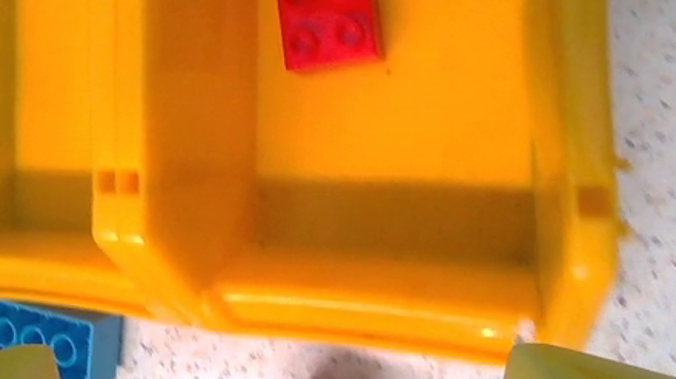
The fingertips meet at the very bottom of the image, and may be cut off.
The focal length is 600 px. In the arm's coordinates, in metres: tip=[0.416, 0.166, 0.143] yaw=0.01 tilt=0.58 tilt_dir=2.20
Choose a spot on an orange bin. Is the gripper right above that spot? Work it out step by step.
Orange bin: at (576, 83)
Going straight down, the gripper lands at: (399, 256)
Gap right in the picture: about 0.047 m
Gap up in the picture: about 0.048 m
Picture right, in the arm's axes = (cos(yaw), sin(yaw)) = (cos(0.01), sin(0.01)) = (1.000, 0.010)
Picture up, in the arm's axes = (-sin(yaw), cos(yaw)) = (-0.010, 1.000)
Move = gap right * picture right + gap up * picture up = 0.047 * (1.000, 0.010) + 0.048 * (-0.010, 1.000) = (0.047, 0.048) m
Goal = tip + move = (0.416, 0.166) + (0.047, 0.048) = (0.463, 0.214) m
Distance to move = sqrt(0.047^2 + 0.048^2) = 0.067 m
Lined up (within 0.02 m)? 0.067 >= 0.02, so no
